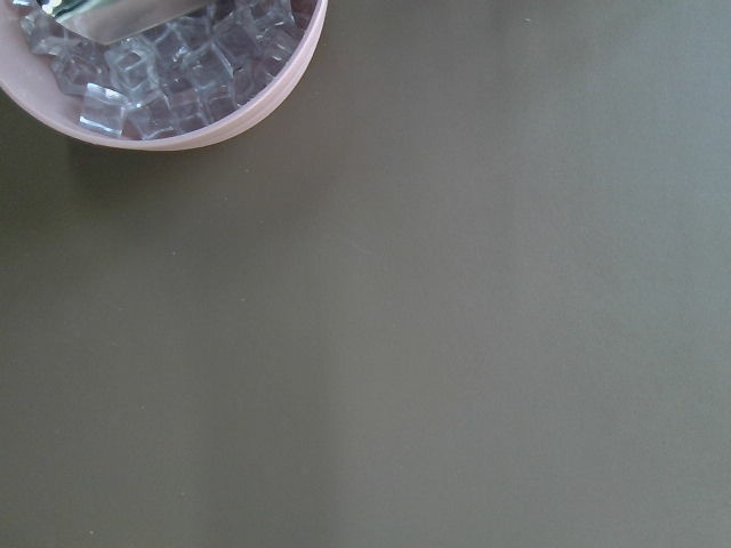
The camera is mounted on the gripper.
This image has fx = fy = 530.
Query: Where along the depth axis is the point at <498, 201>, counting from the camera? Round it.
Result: about 35 centimetres
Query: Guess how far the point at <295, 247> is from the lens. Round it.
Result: about 36 centimetres
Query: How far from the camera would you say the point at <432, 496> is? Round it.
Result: about 35 centimetres
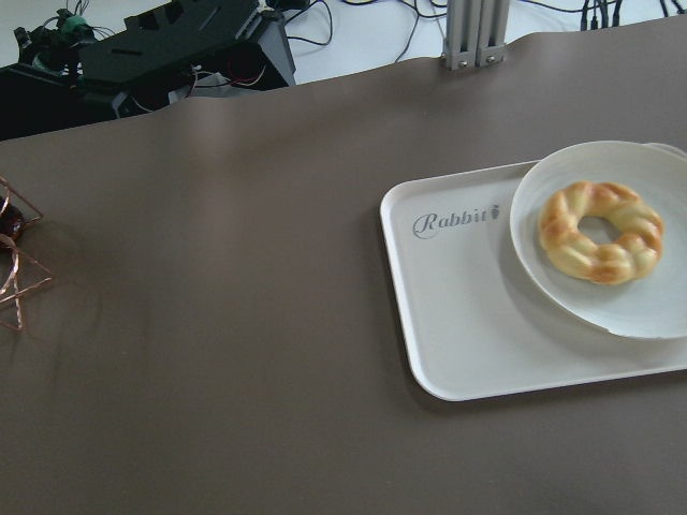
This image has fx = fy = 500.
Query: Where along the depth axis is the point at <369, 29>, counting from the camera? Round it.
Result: about 81 centimetres
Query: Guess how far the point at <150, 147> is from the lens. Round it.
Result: about 59 centimetres
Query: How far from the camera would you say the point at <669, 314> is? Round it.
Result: about 41 centimetres
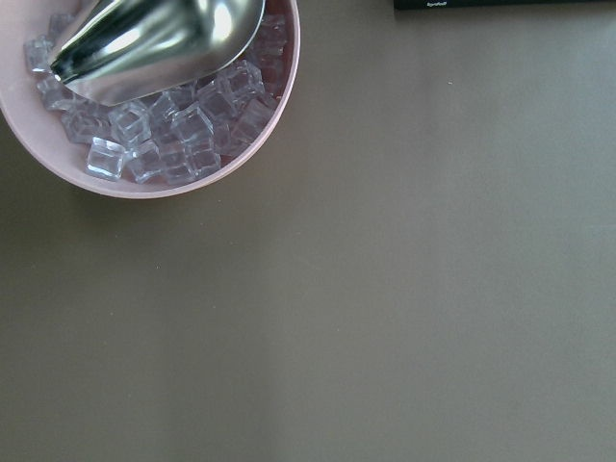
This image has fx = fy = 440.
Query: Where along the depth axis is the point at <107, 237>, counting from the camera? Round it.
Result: about 37 centimetres
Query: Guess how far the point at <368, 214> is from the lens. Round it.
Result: about 37 centimetres
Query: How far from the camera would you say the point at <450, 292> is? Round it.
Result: about 36 centimetres
